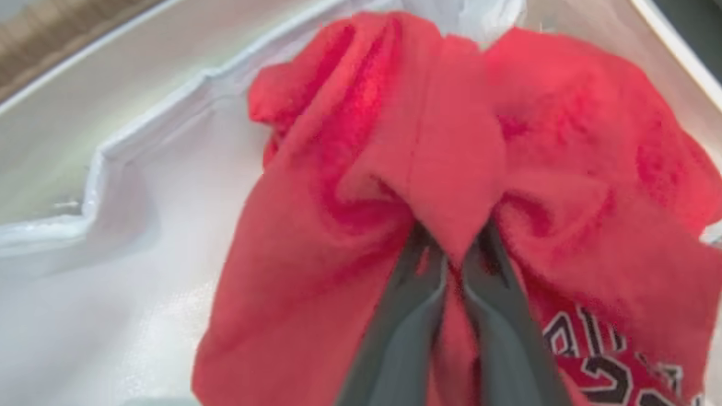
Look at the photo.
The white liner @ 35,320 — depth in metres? 0.153
